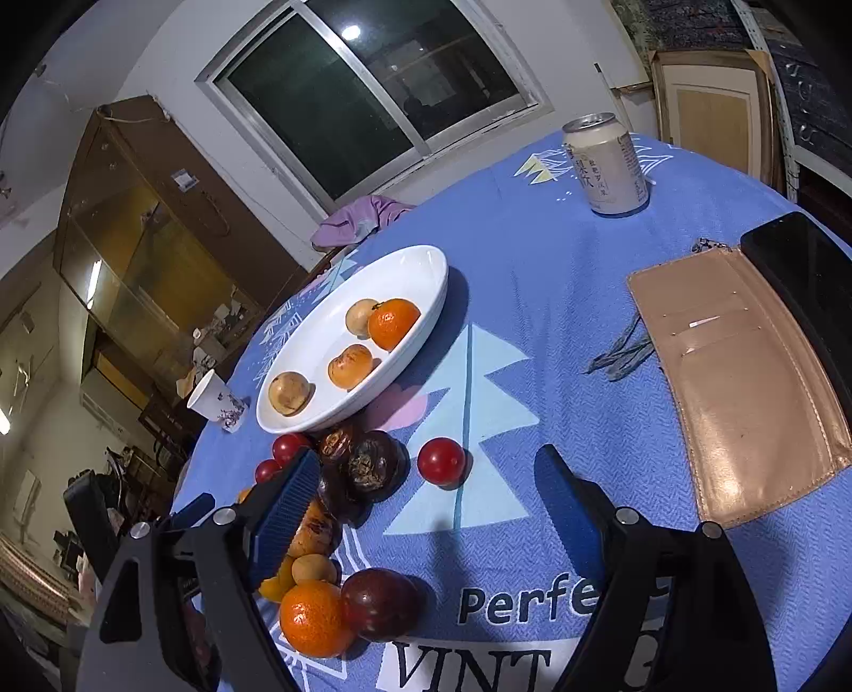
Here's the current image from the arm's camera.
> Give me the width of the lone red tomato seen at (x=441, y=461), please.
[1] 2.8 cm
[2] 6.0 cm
[1] 2.8 cm
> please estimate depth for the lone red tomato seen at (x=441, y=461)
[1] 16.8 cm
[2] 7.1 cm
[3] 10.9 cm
[1] 16.8 cm
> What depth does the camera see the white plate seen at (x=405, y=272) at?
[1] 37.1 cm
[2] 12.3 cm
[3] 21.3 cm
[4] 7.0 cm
[1] 37.1 cm
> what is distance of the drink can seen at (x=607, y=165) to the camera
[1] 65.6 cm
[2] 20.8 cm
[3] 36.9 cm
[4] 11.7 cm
[2] 20.8 cm
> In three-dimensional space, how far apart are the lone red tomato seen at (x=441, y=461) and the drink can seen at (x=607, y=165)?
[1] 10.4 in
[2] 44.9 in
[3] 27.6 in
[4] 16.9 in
[1] 10.4 in
